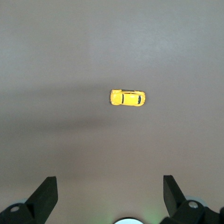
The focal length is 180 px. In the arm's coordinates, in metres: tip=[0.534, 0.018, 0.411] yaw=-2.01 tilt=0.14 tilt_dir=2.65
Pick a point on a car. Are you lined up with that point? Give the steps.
Car: pixel (127, 98)
Spot straight below the gripper: (118, 99)
Error right in the image ≈ 0.026 m
Error up in the image ≈ 0.002 m
Image right, in the arm's axes = (cos(yaw), sin(yaw)) = (cos(-2.01), sin(-2.01)) = (-0.425, -0.905)
Image up, in the arm's axes = (-sin(yaw), cos(yaw)) = (0.905, -0.425)
Move = error right × image right + error up × image up = 0.026 × (-0.425, -0.905) + 0.002 × (0.905, -0.425) = (-0.009, -0.024) m
Target = tip + move = (0.534, 0.018) + (-0.009, -0.024) = (0.525, -0.006) m
Length of the move = √((-0.009)² + (-0.024)²) = 0.026 m
Lined up (within 0.02 m)? 0.026 ≥ 0.02, so no
